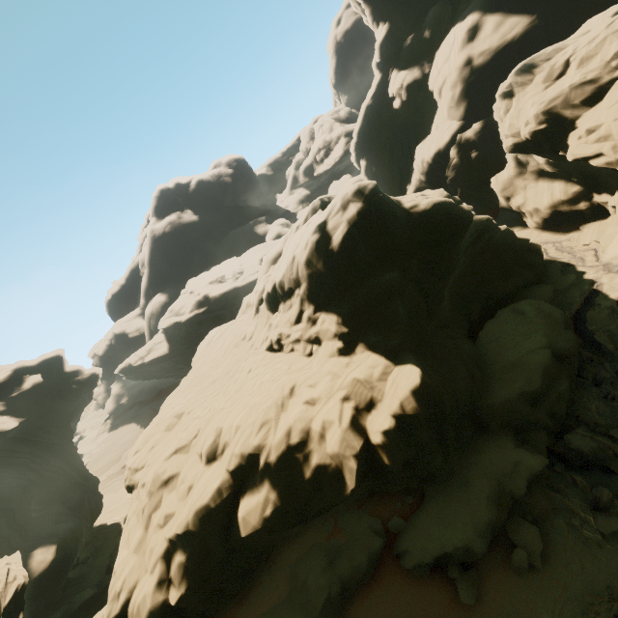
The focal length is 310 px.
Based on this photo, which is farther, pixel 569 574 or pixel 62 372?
pixel 62 372

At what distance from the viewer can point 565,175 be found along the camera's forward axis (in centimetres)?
2136

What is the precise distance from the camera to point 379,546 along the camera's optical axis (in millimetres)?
9914

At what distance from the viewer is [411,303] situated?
478 inches

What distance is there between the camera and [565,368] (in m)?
11.7

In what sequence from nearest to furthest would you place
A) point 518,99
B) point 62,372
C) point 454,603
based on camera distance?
point 454,603
point 518,99
point 62,372

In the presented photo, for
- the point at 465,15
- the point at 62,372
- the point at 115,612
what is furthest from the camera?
the point at 62,372

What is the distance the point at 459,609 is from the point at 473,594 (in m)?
0.57

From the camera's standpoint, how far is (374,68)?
38.9 m

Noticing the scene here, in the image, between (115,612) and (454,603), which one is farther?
(115,612)

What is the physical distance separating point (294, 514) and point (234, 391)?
622 cm

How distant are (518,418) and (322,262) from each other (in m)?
9.22

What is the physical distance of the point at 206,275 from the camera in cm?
6131

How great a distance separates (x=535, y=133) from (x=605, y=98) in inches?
119

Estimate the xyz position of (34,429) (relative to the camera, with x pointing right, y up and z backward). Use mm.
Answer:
(-27408, -11994, -30828)

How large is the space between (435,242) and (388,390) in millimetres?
6472

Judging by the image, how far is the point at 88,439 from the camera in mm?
75250

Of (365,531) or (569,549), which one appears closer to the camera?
(569,549)

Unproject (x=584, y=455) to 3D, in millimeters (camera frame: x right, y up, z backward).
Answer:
(8622, -4575, -9664)

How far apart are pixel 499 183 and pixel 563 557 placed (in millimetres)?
26318

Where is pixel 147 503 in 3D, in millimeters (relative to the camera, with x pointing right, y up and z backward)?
(-7214, -8678, -13781)

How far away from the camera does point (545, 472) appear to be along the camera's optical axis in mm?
9836

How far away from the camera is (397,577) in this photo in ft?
31.1
